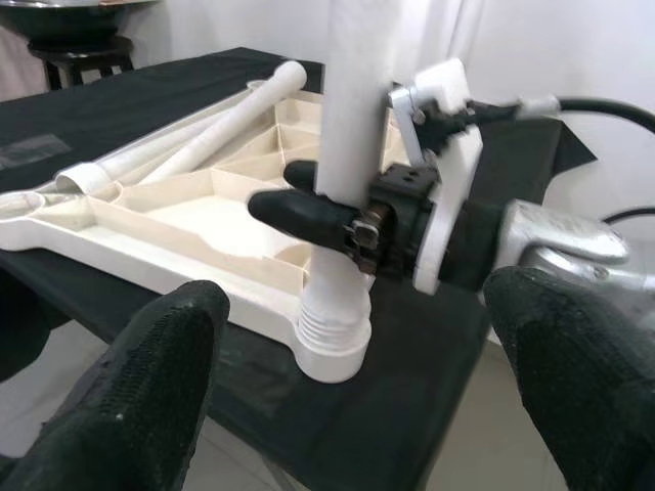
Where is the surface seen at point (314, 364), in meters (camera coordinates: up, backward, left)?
(-0.078, -0.272, 0.010)

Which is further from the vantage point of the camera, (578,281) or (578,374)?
(578,281)

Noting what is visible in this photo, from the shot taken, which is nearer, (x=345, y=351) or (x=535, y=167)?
(x=345, y=351)

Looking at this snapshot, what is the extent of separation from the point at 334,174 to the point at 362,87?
0.145 feet

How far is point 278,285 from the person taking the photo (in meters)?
0.319

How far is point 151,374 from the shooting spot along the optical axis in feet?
0.216

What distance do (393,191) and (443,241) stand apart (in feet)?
0.111

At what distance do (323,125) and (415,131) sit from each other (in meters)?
0.045

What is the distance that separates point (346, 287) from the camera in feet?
0.796

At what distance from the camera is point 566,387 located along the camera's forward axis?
0.071 metres

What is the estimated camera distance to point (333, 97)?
0.612 ft

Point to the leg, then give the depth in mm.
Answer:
(357, 102), 183 mm

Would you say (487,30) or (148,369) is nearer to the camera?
(148,369)

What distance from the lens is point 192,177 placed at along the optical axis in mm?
438

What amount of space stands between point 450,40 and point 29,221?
2.516ft

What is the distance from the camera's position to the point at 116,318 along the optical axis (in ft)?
1.028

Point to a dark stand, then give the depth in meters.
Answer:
(81, 50), 0.927 meters

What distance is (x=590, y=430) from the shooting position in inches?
2.58

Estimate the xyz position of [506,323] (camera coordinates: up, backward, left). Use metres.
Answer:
(-0.017, -0.089, -0.038)
